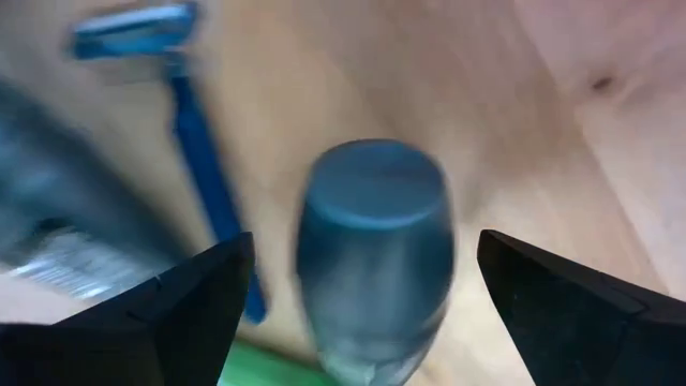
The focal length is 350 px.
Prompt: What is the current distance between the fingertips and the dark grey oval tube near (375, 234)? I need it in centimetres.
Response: 2.2 cm.

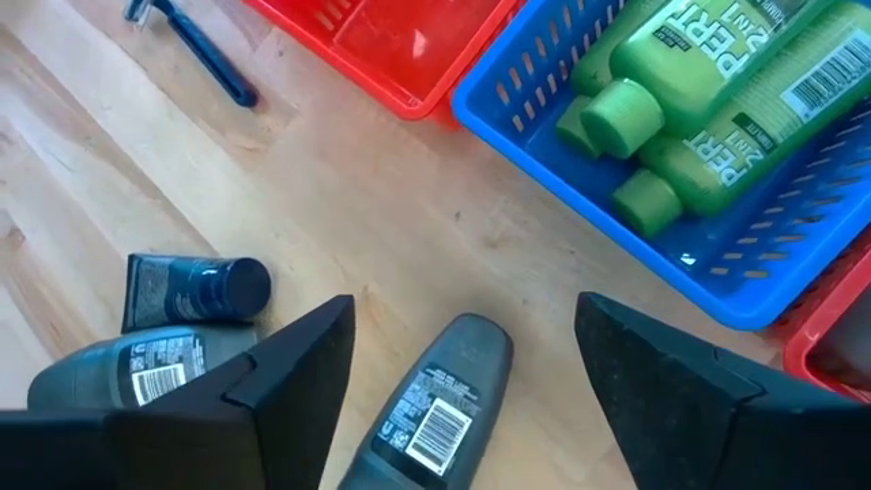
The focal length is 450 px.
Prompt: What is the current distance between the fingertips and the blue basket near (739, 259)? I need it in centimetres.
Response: 10.0 cm.

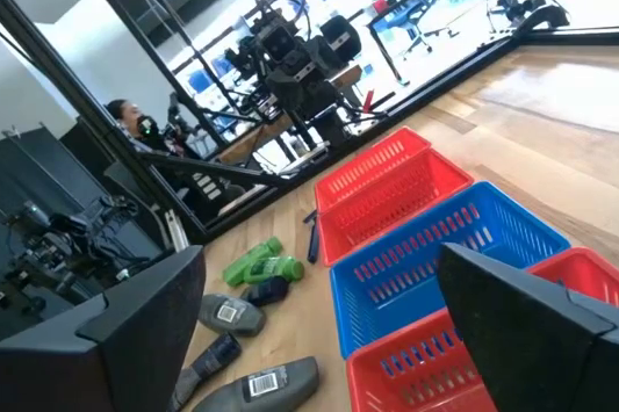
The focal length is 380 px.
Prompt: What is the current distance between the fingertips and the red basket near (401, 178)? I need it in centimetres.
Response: 34.4 cm.

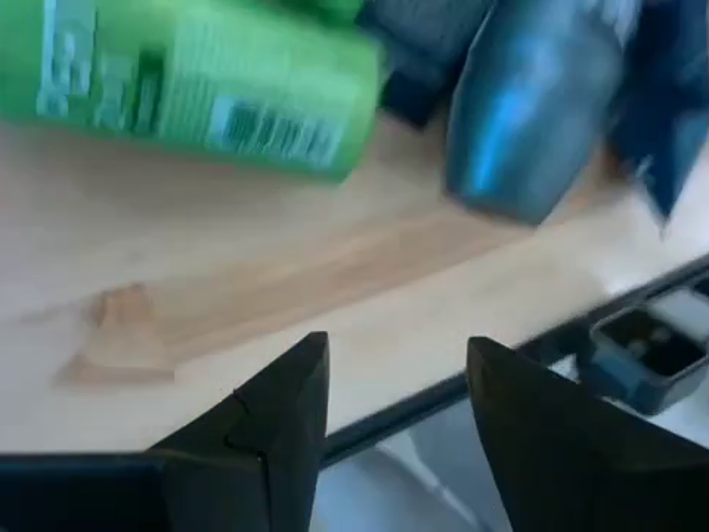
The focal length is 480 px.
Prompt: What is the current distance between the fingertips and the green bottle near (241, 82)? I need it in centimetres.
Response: 6.8 cm.

